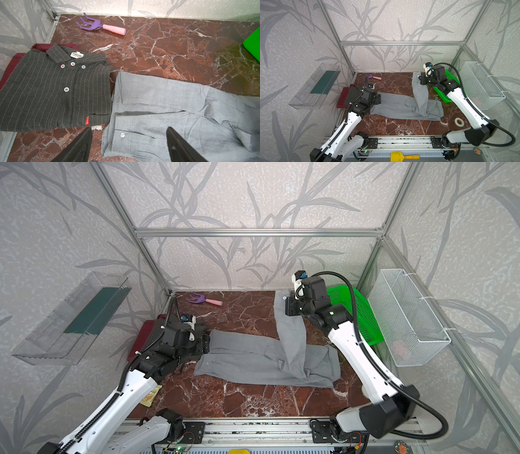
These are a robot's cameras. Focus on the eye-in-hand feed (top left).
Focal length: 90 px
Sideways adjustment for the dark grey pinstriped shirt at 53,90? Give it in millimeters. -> left by 197 millimeters
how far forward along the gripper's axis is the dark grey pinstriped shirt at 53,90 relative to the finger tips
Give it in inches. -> 5.7 inches
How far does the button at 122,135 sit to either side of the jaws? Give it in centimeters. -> left by 1.8 centimeters
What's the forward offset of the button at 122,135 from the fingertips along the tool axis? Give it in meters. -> 0.101 meters
